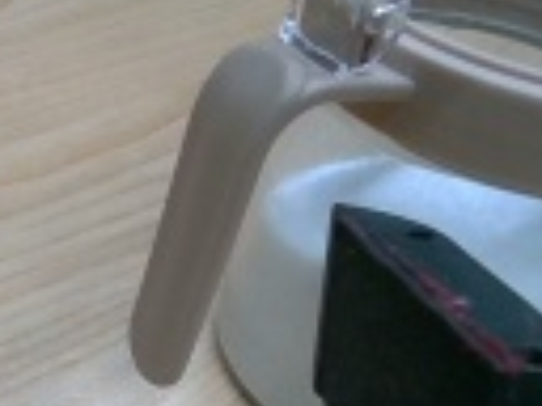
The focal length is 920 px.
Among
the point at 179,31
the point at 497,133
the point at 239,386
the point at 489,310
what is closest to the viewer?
the point at 489,310

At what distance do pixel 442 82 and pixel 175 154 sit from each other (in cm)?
15.1

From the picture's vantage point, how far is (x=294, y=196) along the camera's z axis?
198mm

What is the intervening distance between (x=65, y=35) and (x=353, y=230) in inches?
10.79

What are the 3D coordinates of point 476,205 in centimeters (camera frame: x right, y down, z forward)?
(3.8, 0.1, 19.2)

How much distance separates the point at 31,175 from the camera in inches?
10.52

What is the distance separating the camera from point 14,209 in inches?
9.90

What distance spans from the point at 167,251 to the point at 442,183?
58 mm

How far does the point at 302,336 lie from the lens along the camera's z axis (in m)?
0.198

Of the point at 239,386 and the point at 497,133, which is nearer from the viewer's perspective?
the point at 497,133

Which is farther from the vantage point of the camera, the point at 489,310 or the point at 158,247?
the point at 158,247

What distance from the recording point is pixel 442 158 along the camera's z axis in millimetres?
166

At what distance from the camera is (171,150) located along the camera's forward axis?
0.301 meters

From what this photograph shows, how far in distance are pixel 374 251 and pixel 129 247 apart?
162 mm

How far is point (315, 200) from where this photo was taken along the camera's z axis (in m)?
0.198

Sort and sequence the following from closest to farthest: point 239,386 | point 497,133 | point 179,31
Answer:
1. point 497,133
2. point 239,386
3. point 179,31

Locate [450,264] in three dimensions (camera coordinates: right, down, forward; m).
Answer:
(0.016, 0.006, 0.095)

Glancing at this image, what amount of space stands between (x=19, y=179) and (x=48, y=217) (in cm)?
2.0

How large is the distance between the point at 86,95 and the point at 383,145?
16.9 cm

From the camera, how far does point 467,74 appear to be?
15.9cm

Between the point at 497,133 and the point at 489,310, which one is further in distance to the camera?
the point at 497,133

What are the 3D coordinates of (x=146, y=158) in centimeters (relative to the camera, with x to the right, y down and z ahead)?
(-4.0, -1.4, 29.1)

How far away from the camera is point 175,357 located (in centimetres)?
17.6
